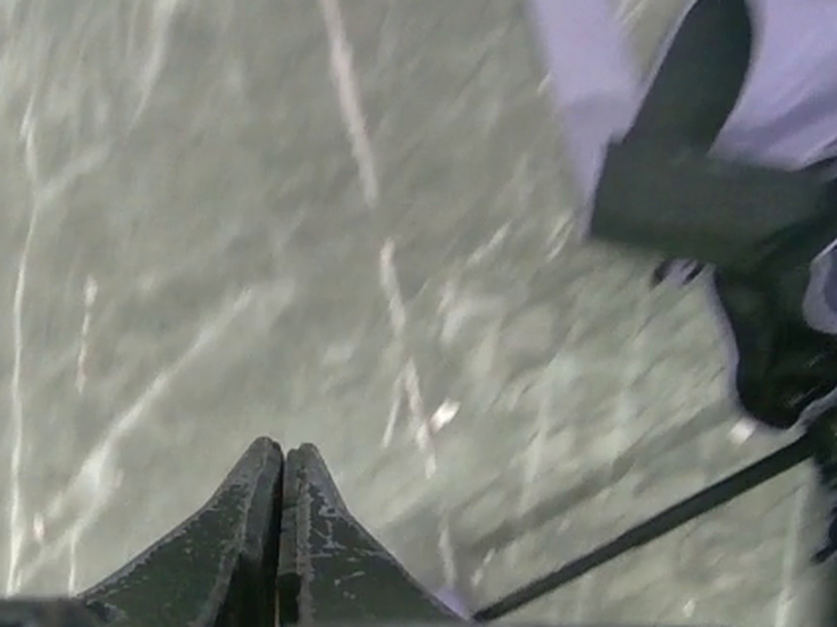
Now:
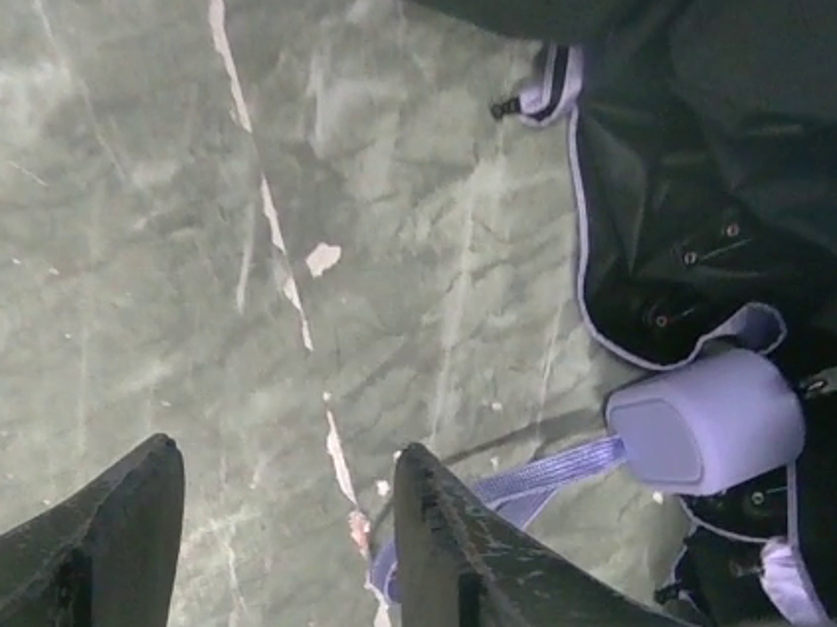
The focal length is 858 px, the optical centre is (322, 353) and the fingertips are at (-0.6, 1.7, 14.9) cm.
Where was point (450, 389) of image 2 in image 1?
[526, 512]
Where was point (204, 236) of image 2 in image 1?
[367, 395]
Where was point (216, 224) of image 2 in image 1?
[375, 388]
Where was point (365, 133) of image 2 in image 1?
[477, 334]
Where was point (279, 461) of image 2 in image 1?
[407, 549]
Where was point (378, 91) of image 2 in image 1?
[487, 307]
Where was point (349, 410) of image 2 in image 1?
[456, 520]
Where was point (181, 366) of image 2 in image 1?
[344, 481]
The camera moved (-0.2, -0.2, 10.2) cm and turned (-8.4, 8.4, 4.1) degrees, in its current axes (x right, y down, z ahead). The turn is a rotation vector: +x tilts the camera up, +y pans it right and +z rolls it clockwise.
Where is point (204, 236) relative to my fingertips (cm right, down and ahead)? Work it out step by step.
Match in image 1: (367, 395)
Lens distortion: small
Corrected for the turn = (367, 395) rotated by (8.4, -8.4, -4.1) degrees = (239, 270)
Shift in x = 239 - 204 = 35 px
Pixels from centre = 239 - 322 = -83 px
Depth = (focal length · move right - pixels from centre · move ahead) / shift = (858 · (-0.2) - (-83) · 10.2) / 35 = (-171.6 - (-846.6)) / 35 = 675 / 35 = 19.3 cm
Right of the camera = (x - centre x) · depth / focal length = (204 - 322) · 19.3 / 858 = -2.7 cm
Down from the camera = (y - centre y) · depth / focal length = (236 - 353) · 19.3 / 858 = -2.6 cm
Offset = (right, down, depth) - fingertips = (-2.7, -2.6, 19.3) - (-0.6, 1.7, 14.9) = (-2.1, -4.3, 4.4) cm
Between the fingers? no
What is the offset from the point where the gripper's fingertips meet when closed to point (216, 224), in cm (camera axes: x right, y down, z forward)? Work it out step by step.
Match in image 1: (375, 388)
Lens distortion: small
Corrected for the turn = (375, 388) rotated by (8.4, -8.4, -4.1) degrees = (247, 262)
Shift in y = 262 - 224 = 38 px
Pixels from centre = 262 - 353 = -91 px
Depth = (focal length · move down - pixels from centre · move ahead) / shift = (858 · (-0.2) - (-91) · 10.2) / 38 = (-171.6 - (-928.2)) / 38 = 756.6 / 38 = 19.9 cm
Right of the camera = (x - centre x) · depth / focal length = (216 - 322) · 19.9 / 858 = -2.5 cm
Down from the camera = (y - centre y) · depth / focal length = (224 - 353) · 19.9 / 858 = -3.0 cm
Offset = (right, down, depth) - fingertips = (-2.5, -3.0, 19.9) - (-0.6, 1.7, 14.9) = (-1.9, -4.7, 5.0) cm
Between the fingers? no
